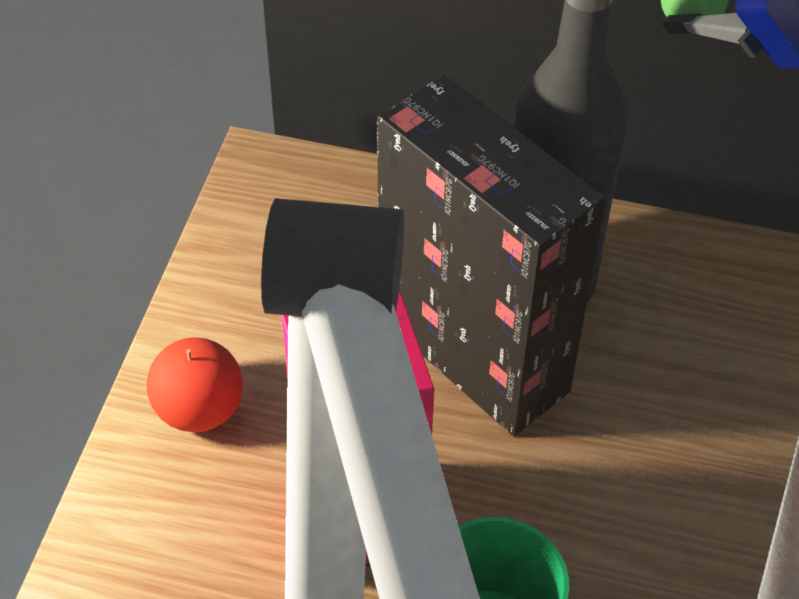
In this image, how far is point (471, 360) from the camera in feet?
3.32

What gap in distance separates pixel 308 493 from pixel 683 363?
1.536 feet

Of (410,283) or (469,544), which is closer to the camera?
(469,544)

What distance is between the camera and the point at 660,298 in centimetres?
110.6

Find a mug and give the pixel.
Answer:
[513, 560]

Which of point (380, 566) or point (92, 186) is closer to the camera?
point (380, 566)

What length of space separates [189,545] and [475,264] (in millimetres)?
275

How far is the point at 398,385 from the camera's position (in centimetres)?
60.4

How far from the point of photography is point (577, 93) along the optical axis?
3.046 feet

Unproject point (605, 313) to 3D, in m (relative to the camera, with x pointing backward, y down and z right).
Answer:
(-1.097, 0.010, 0.159)

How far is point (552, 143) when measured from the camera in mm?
949

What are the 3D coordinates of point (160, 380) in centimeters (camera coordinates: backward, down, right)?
(-99.0, 5.6, -16.6)

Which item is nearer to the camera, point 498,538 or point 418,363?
point 418,363

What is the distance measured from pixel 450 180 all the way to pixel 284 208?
0.29 metres

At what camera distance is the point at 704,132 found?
4.156ft

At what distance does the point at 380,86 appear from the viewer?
1.32 metres

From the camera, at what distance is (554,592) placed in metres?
0.89

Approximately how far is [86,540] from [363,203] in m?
0.36
